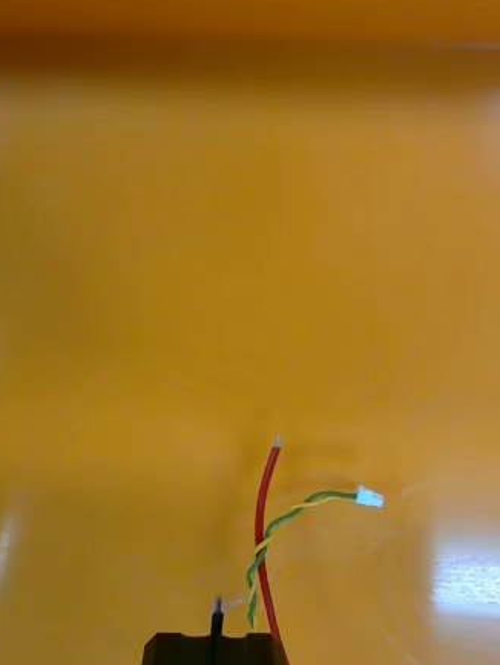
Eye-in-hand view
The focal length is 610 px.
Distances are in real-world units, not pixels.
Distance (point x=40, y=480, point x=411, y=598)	10.2 centimetres
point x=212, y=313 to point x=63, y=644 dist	10.9 centimetres
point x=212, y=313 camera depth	13.6 centimetres
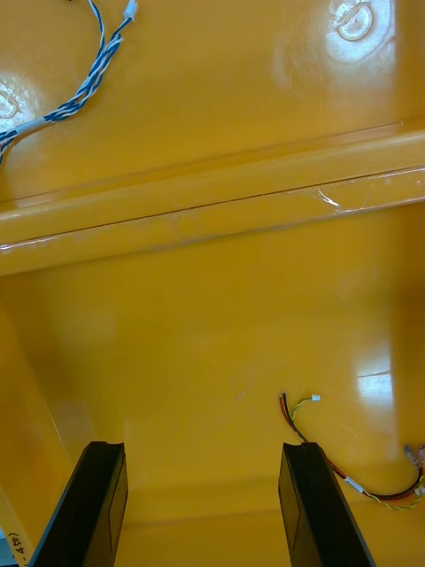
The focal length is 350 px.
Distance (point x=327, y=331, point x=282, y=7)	20.3 centimetres
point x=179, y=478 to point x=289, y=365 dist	14.7 centimetres
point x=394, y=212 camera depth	22.5 centimetres
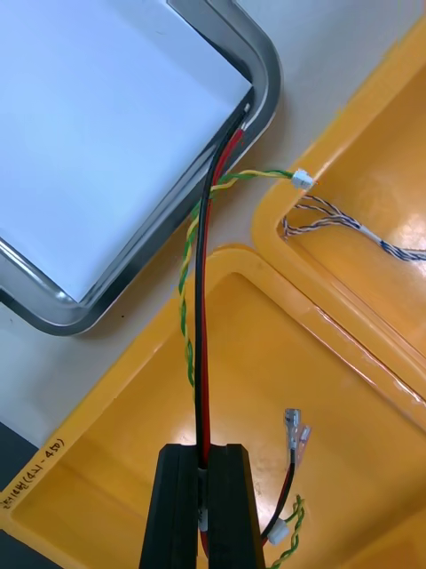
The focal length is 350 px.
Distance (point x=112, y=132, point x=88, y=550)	35.3 centimetres
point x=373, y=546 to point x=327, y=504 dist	6.9 centimetres
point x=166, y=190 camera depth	26.3 centimetres
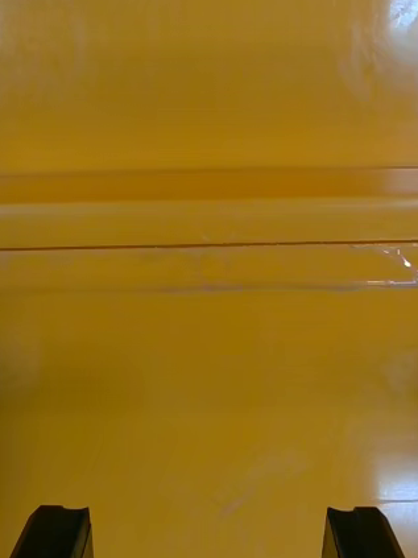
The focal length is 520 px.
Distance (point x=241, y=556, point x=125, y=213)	21.6 centimetres
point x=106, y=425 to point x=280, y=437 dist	8.9 centimetres
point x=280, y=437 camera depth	26.9 centimetres
